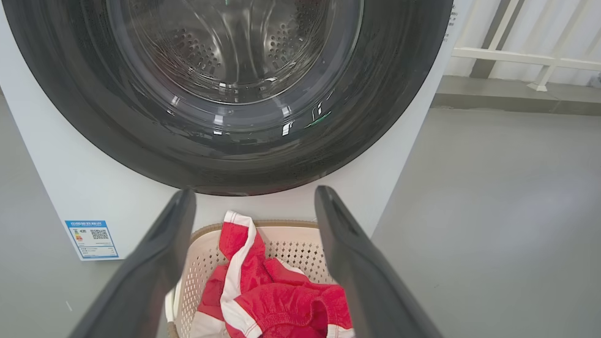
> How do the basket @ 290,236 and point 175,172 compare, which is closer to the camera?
Point 175,172 is nearer.
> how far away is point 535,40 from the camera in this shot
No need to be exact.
The camera is 139 centimeters from point 535,40.
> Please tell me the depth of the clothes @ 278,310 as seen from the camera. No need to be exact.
Approximately 47 centimeters.
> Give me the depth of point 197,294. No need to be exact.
Close to 50 centimeters.
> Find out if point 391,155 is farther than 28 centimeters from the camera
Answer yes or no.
Yes.
